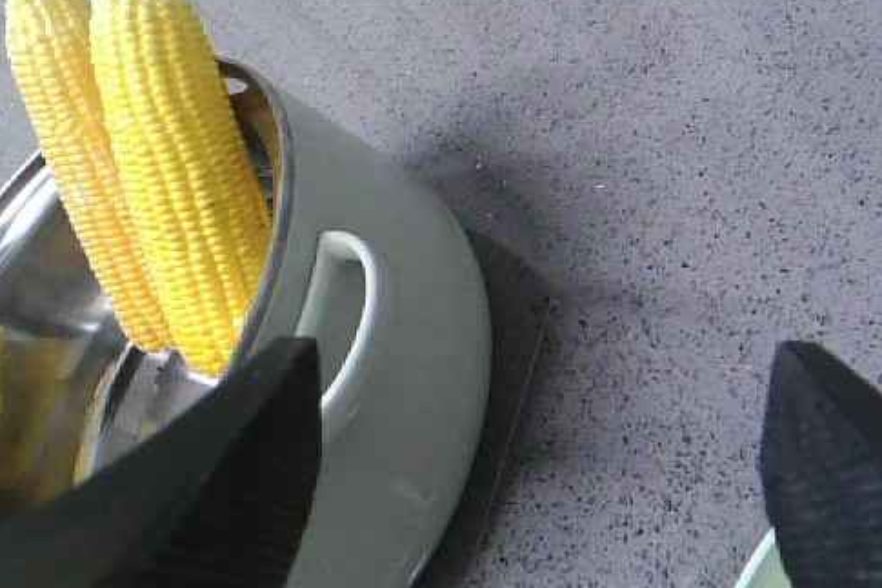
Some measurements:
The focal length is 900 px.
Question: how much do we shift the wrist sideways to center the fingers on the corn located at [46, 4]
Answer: left by 18.6 cm

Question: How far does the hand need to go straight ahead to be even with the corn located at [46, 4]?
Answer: 24.4 cm

